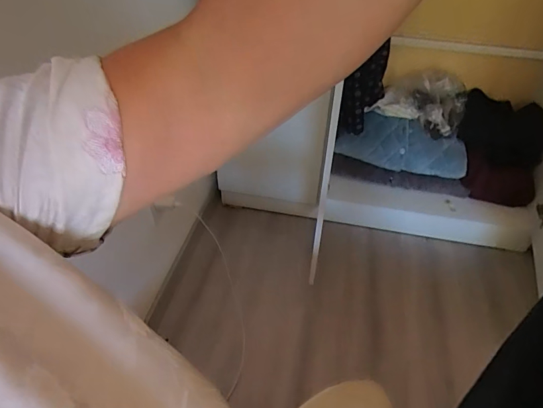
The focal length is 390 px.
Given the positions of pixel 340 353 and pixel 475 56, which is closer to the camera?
pixel 340 353

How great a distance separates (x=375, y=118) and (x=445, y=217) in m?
0.430

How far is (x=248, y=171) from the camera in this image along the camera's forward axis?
133.2 cm

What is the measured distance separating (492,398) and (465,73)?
138.6cm

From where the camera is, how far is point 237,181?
1.401 metres

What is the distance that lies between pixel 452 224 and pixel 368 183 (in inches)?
13.01

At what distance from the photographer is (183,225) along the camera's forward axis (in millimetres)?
1096

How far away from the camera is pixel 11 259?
167 mm

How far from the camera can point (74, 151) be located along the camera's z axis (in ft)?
0.604

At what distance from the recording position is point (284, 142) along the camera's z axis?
3.805 ft

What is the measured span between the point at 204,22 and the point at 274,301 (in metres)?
1.179

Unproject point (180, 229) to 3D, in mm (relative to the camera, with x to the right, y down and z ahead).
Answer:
(-259, 73, 1101)

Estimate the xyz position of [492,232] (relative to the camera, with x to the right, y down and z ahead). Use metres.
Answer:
(0.766, 0.098, 1.340)

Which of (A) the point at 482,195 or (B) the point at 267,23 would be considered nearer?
(B) the point at 267,23

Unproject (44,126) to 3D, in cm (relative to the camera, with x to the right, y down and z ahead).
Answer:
(-10.6, -3.6, 17.9)

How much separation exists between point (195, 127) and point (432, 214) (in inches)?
51.64

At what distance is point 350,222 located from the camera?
1.448 metres

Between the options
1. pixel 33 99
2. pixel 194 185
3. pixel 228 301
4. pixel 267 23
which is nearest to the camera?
pixel 33 99

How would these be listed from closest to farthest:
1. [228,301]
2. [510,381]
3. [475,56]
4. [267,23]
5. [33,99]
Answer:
[33,99], [267,23], [510,381], [228,301], [475,56]

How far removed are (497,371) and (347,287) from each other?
3.511 ft

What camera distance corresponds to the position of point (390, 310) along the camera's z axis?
128.3 cm

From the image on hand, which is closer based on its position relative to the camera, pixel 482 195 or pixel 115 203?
pixel 115 203

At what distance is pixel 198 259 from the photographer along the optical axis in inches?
45.14
